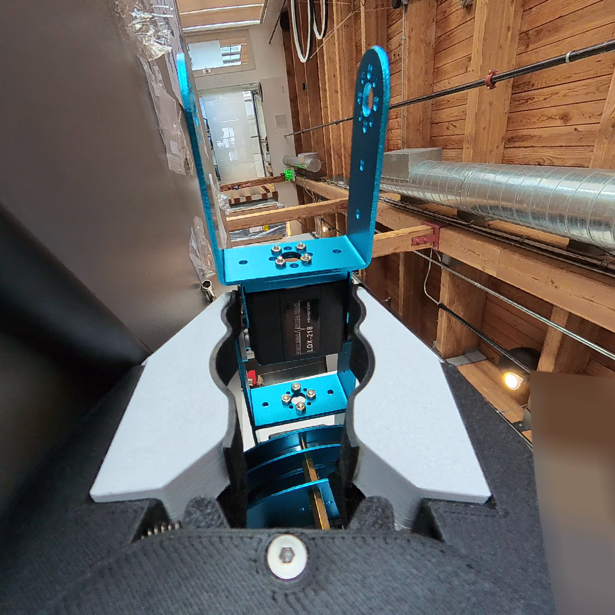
Camera-to-blue U-bracket at (367, 138) range? Answer in metres.
0.111 m

The black servo at (295, 329) is how far from the camera? Answer in metres.
0.139 m

Camera distance of the spot at (293, 323)? Answer in metres.
0.137 m

How far would I have to move to get from the black servo at (295, 329) to the blue U-bracket at (367, 138) in a straight line? Answer in metres.
0.073 m

which of the silver duct at (547, 199) and the spot at (62, 459) does the camera see from farther away
The silver duct at (547, 199)

camera to the spot at (309, 471) distance pls
Answer in metres.
0.163 m

Estimate the distance that separates the silver duct at (547, 199) and the spot at (61, 165). Answer in metres.
2.341 m

Which of the two, the spot at (137, 309) or the spot at (557, 215), is further from the camera?
The spot at (557, 215)

